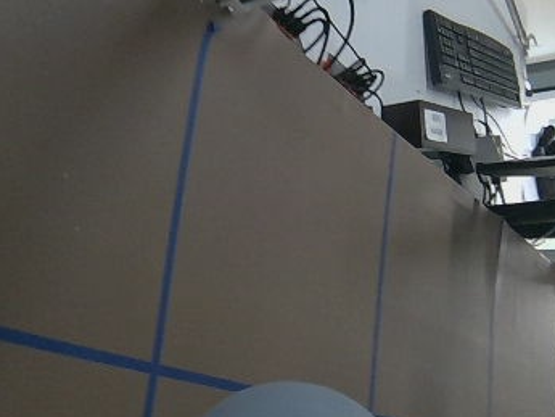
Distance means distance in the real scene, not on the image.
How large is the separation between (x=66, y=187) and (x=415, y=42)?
1.047 meters

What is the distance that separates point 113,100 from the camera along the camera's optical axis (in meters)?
0.683

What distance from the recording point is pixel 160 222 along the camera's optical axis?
0.738 meters

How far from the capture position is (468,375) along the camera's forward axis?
1.363 m

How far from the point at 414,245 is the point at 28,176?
29.11 inches

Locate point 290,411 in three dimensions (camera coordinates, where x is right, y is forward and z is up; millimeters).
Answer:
(3, 202, -55)

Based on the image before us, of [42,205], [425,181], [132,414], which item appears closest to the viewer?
[42,205]

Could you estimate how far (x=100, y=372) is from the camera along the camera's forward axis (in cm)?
66.9

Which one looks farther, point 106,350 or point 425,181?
point 425,181

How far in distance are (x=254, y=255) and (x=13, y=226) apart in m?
0.350

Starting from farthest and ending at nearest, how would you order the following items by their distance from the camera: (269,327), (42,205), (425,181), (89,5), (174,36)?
(425,181)
(269,327)
(174,36)
(89,5)
(42,205)

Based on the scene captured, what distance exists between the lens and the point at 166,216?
747mm

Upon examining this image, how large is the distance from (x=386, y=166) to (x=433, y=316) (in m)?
0.268

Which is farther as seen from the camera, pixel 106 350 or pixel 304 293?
pixel 304 293

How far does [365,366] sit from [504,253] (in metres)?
0.522

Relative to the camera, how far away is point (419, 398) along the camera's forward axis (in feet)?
3.936

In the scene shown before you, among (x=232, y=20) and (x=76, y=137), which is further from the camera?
(x=232, y=20)

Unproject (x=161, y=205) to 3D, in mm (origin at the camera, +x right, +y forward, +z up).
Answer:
(-115, 740, 3)

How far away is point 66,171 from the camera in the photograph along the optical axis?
636 millimetres

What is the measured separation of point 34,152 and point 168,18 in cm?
22.1

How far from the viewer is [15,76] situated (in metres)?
0.590

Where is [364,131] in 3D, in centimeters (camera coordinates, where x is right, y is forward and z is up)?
(13.1, 113.3, 11.6)

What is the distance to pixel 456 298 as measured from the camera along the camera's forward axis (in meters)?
1.331
